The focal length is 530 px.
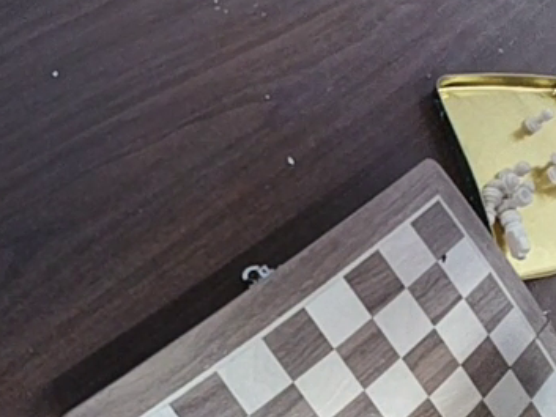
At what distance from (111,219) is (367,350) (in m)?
0.174

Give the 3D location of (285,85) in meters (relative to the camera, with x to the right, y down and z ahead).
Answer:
(0.007, -0.091, 0.390)

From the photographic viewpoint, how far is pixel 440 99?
40.9 centimetres

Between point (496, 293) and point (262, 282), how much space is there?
0.162 meters

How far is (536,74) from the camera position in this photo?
47.6 centimetres

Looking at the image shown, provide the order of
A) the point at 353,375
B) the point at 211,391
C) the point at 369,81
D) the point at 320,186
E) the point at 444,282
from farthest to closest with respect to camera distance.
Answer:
the point at 369,81
the point at 320,186
the point at 444,282
the point at 353,375
the point at 211,391

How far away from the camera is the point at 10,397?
0.261 meters

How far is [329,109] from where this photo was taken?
0.391 meters

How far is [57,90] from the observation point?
1.127 feet

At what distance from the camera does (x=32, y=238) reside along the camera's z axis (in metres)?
0.300

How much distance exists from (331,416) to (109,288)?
14.8cm

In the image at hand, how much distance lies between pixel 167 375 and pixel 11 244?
12.9cm

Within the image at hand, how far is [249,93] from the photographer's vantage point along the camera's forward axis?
1.244 feet

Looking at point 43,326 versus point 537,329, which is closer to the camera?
point 43,326

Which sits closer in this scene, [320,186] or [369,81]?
[320,186]

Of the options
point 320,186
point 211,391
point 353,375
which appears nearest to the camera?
point 211,391

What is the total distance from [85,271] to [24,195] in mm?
65

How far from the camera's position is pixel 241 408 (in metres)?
0.265

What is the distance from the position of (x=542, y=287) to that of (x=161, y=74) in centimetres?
33.0

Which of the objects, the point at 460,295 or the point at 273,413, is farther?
the point at 460,295

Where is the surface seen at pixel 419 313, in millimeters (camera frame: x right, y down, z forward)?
(87, 63, 313)

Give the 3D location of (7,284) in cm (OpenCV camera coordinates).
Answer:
(-16.1, 4.4, 28.5)

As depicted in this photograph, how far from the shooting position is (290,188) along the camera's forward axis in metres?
0.357
